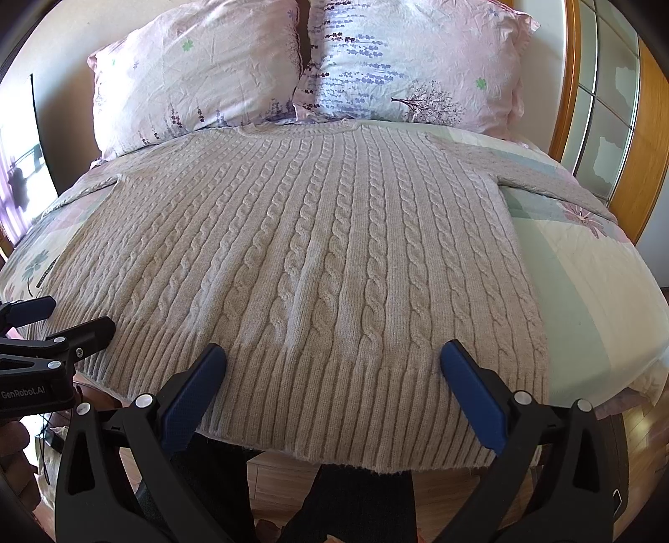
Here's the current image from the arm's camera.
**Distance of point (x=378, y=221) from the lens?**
177 mm

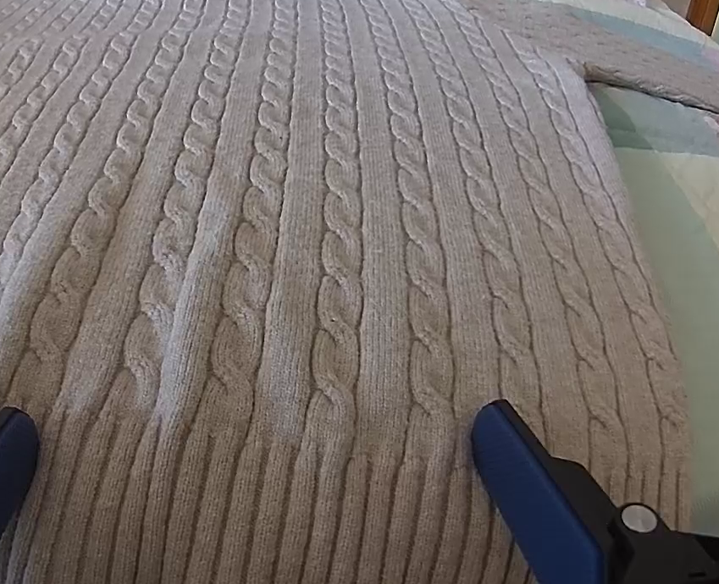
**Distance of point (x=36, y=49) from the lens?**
217 mm

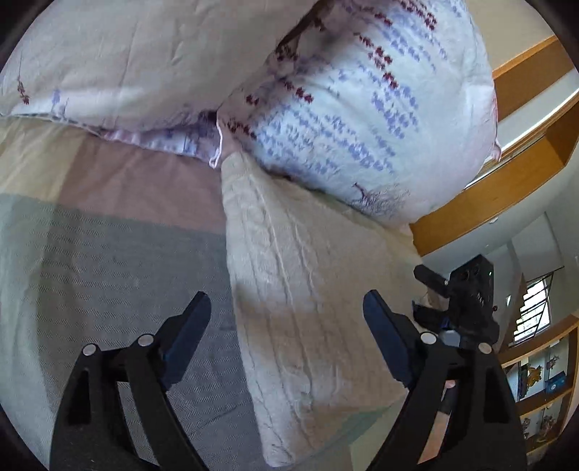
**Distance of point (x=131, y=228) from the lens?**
118 mm

